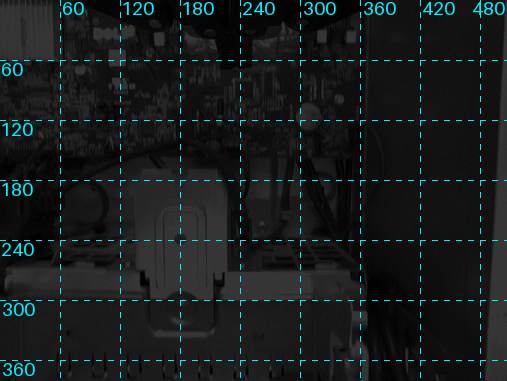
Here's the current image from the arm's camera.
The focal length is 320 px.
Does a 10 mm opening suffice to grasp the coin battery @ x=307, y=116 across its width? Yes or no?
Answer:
No.
